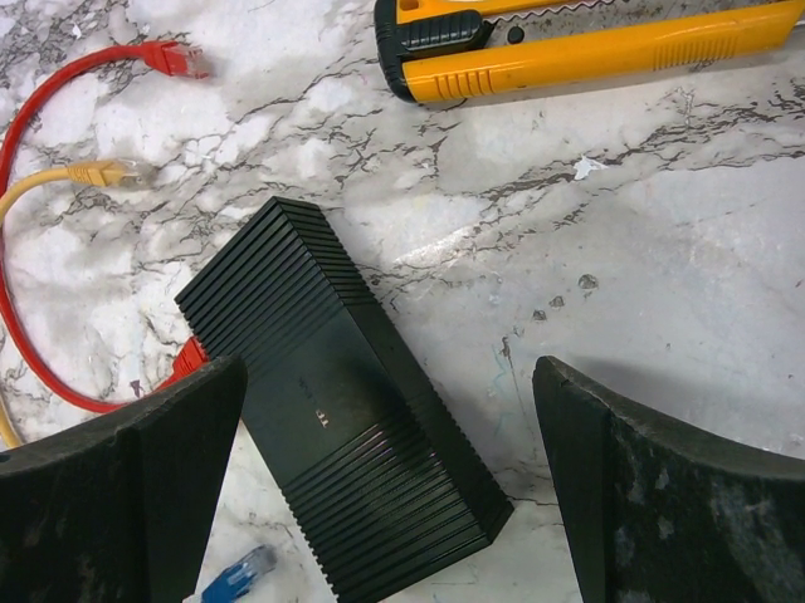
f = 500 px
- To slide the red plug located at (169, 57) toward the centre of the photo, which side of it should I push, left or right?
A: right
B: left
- B
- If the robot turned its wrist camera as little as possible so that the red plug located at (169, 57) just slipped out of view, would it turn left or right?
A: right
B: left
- A
